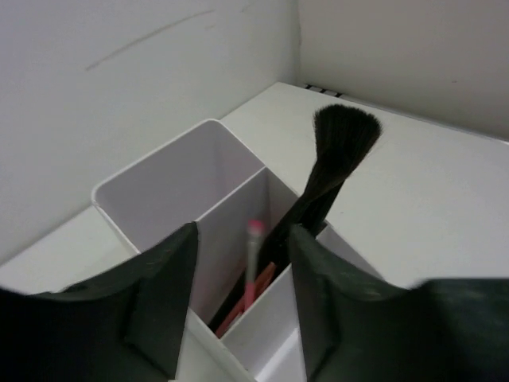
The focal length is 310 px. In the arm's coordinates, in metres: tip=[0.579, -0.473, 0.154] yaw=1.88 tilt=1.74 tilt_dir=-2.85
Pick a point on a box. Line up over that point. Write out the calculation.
Box: at (203, 178)
Where the gripper would land: (259, 295)
Gap right in the image ≈ -0.037 m
Gap up in the image ≈ 0.079 m
Image right, in the arm's axes = (cos(yaw), sin(yaw)) = (cos(1.88), sin(1.88)) = (-0.304, 0.953)
Image up, in the arm's axes = (-sin(yaw), cos(yaw)) = (-0.953, -0.304)
Move = gap right × image right + gap up × image up = -0.037 × (-0.304, 0.953) + 0.079 × (-0.953, -0.304) = (-0.064, -0.059) m
New position = tip + move = (0.579, -0.473) + (-0.064, -0.059) = (0.515, -0.532) m
Length of the move = √((-0.064)² + (-0.059)²) = 0.087 m
Already lined up (within 0.02 m)? 0.087 ≥ 0.02, so no
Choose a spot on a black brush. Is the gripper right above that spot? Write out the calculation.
Black brush: at (347, 131)
Where the gripper would land: (259, 295)
Gap right in the image ≈ 0.059 m
Gap up in the image ≈ 0.046 m
Image right, in the arm's axes = (cos(yaw), sin(yaw)) = (cos(1.88), sin(1.88)) = (-0.304, 0.953)
Image up, in the arm's axes = (-sin(yaw), cos(yaw)) = (-0.953, -0.304)
Move = gap right × image right + gap up × image up = 0.059 × (-0.304, 0.953) + 0.046 × (-0.953, -0.304) = (-0.062, 0.042) m
New position = tip + move = (0.579, -0.473) + (-0.062, 0.042) = (0.517, -0.431) m
Length of the move = √((-0.062)² + 0.042²) = 0.075 m
Lined up (within 0.02 m)? 0.075 ≥ 0.02, so no
